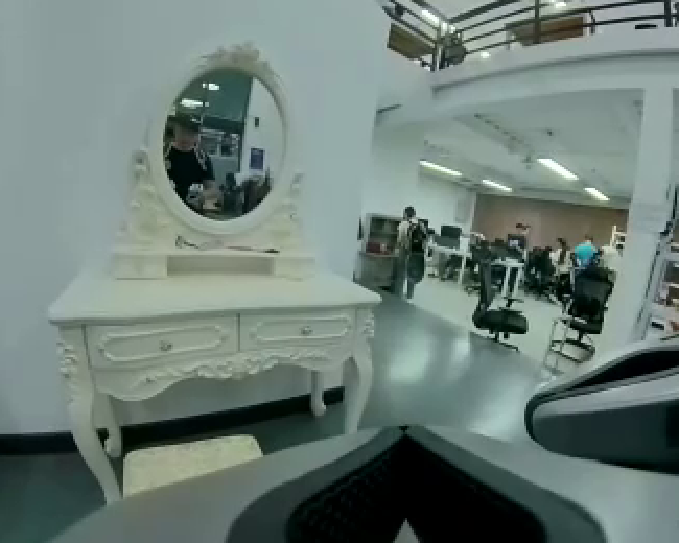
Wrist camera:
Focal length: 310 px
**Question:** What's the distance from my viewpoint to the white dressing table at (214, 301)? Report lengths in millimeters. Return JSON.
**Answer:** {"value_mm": 869}

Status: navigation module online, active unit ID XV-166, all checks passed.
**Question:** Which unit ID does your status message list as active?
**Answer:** The active unit ID is XV-166.

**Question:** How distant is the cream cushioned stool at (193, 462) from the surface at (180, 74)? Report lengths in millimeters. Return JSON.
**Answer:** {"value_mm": 1148}

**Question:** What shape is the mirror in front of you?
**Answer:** Oval

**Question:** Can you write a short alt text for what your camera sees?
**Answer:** An ornate white dressing table stands against a wall beside an open office where people are working.

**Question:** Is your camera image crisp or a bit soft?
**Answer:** A bit soft and blurry

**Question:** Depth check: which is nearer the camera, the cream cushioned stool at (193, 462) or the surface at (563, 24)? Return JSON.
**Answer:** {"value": "cream cushioned stool at (193, 462)"}

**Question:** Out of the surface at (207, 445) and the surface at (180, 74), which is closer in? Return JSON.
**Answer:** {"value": "surface at (207, 445)"}

